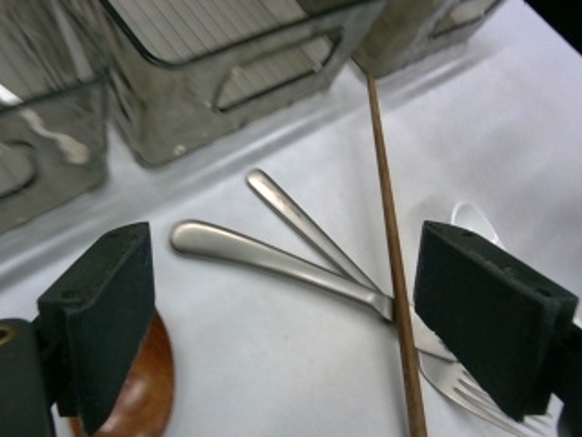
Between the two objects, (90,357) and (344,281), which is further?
(344,281)

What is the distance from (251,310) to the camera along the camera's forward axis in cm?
19.3

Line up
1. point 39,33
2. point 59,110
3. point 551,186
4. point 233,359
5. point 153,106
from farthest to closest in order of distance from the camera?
point 551,186, point 39,33, point 233,359, point 153,106, point 59,110

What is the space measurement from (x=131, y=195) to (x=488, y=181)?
0.248 meters

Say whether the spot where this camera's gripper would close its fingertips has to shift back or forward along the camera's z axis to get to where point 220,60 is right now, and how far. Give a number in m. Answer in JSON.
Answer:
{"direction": "forward", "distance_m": 0.042}

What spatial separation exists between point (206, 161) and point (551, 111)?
1.065ft

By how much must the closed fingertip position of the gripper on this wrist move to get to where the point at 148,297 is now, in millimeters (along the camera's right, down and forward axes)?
(-34, 12, -21)

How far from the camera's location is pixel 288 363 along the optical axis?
0.619 ft

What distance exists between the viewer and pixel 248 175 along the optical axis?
222mm

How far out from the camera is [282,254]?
20.7 cm

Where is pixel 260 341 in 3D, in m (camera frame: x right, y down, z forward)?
(-0.015, 0.059, 0.188)

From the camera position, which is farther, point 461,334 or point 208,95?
point 208,95

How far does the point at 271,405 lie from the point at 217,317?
0.046 meters

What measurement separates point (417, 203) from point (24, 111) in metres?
0.223

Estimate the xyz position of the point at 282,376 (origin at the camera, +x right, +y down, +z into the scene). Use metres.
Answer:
(-0.004, 0.074, 0.185)

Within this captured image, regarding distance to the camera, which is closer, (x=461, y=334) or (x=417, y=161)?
(x=461, y=334)

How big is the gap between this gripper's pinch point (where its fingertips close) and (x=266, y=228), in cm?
10.1

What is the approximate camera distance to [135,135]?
7.25 inches

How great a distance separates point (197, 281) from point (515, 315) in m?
0.143

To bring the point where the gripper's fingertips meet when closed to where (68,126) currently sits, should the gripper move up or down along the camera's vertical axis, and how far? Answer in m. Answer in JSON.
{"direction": "up", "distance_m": 0.040}

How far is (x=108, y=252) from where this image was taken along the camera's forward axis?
80mm

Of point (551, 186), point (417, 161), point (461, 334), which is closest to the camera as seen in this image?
point (461, 334)

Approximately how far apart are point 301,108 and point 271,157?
4.7 cm

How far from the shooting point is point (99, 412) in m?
0.069

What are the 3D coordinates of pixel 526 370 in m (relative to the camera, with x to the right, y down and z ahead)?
(0.041, 0.027, 0.073)

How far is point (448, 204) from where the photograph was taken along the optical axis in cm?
27.4

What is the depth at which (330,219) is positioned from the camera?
23.3 centimetres
